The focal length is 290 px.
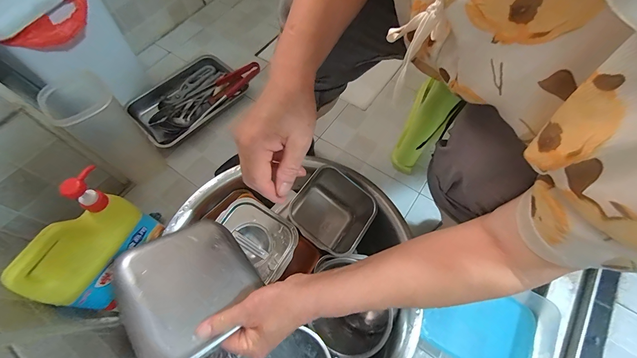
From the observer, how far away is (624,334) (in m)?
0.56

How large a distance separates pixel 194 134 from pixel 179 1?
54.5 cm

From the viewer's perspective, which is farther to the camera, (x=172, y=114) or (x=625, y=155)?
(x=172, y=114)

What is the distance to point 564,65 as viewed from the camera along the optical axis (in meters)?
0.17

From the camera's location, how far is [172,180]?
745 millimetres

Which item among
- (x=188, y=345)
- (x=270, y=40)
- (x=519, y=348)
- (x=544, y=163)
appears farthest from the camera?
(x=270, y=40)

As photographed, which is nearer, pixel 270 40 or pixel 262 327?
pixel 262 327

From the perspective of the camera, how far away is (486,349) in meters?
0.52

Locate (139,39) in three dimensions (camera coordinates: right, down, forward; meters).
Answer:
(-0.580, -0.452, 0.953)

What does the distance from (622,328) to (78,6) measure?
1.25 metres

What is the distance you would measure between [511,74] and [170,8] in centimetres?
113.9

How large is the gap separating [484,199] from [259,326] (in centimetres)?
26.4

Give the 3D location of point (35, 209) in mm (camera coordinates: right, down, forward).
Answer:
(-567, 61, 589)

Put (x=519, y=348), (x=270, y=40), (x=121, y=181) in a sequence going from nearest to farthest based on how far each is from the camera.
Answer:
(x=519, y=348)
(x=121, y=181)
(x=270, y=40)

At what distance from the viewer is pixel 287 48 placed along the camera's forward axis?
278mm

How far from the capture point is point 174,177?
2.454ft

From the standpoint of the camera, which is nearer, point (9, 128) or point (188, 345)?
point (188, 345)

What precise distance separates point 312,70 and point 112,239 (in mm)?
434

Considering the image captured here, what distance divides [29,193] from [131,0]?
0.65 meters

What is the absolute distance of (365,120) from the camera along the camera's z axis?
84.6 centimetres

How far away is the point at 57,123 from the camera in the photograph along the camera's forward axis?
510 millimetres

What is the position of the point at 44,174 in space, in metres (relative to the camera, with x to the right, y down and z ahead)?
(-0.534, -0.009, 0.572)

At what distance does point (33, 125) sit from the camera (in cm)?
51.9
